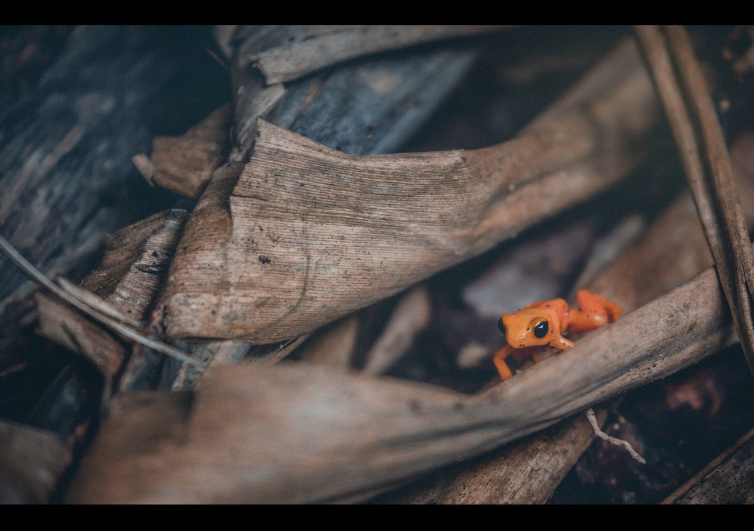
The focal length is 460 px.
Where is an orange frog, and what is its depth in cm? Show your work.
Pixel: (551, 326)
Endpoints: (495, 354), (611, 301)
Size in pixels = sqrt((611 - 495)^2 + (354 - 301)^2) = 128 px
Real size: about 2.3 cm
Depth = focal length * real size / size in pixels = 460 * 2.3 / 128 = 8.3 cm
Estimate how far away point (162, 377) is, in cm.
7.0
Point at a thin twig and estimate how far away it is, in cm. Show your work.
Pixel: (612, 438)
Endpoints: (586, 412), (645, 464)
Size in pixels = sqrt((645 - 586)^2 + (464 - 412)^2) = 79 px
Real size: about 1.3 cm
Depth = focal length * real size / size in pixels = 460 * 1.3 / 79 = 7.6 cm
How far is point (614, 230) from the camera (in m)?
0.115
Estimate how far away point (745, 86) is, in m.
0.107
